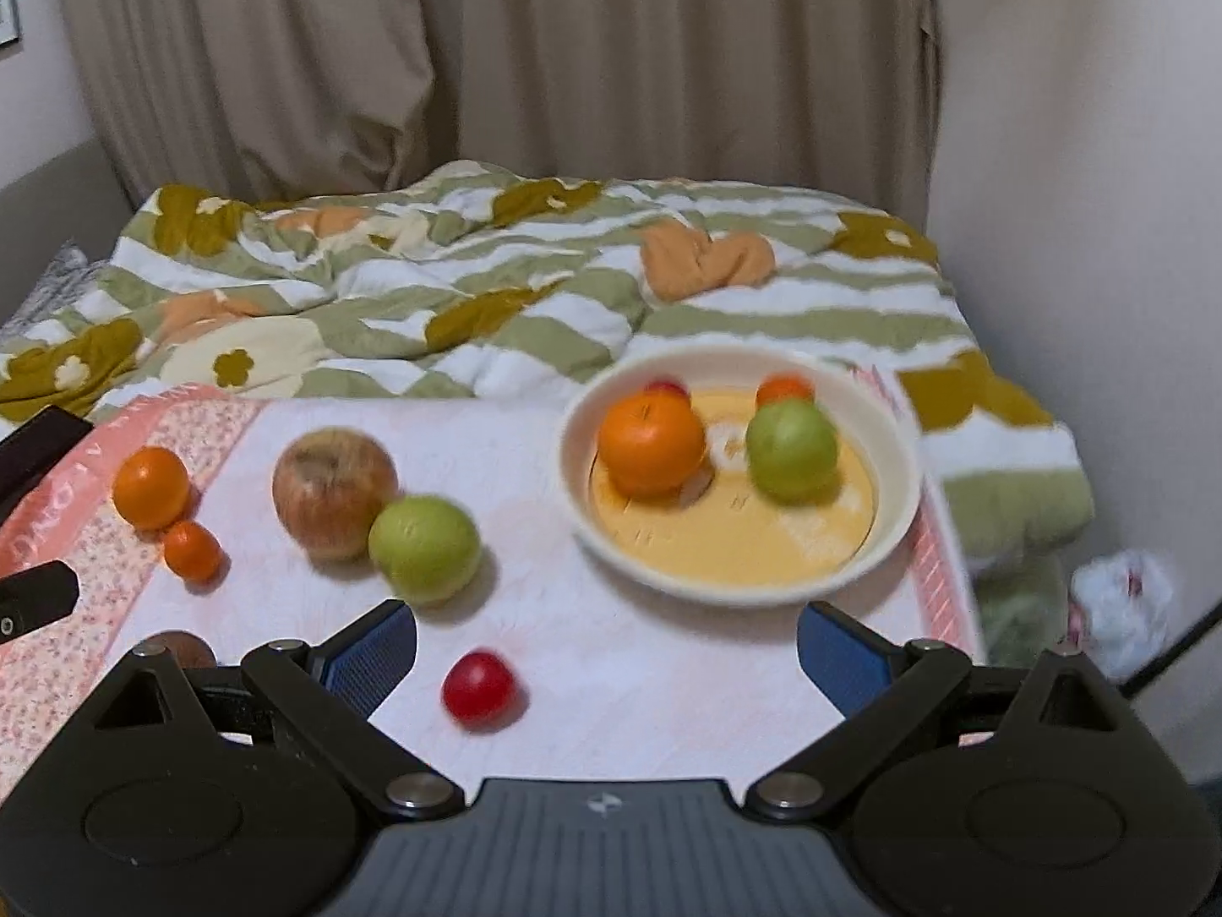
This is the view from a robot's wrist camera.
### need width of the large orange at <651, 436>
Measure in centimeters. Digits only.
5.5

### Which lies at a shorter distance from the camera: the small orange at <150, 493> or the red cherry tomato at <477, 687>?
red cherry tomato

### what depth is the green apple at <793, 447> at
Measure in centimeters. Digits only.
31.3

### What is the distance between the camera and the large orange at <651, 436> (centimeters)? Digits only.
32.2

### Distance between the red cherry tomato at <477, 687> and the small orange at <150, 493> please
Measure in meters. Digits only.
0.266

